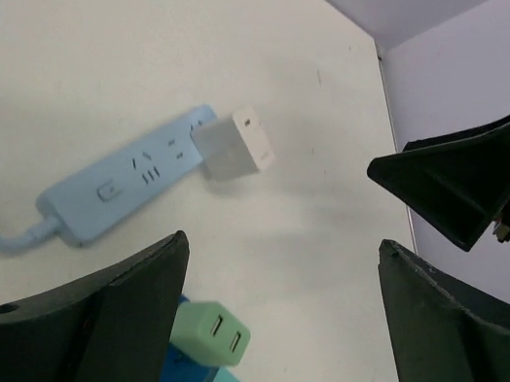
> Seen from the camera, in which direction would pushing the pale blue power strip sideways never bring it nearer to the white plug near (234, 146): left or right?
left
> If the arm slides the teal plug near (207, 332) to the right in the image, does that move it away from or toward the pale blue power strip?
away from
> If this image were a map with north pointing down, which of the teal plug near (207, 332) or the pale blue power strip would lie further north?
the teal plug
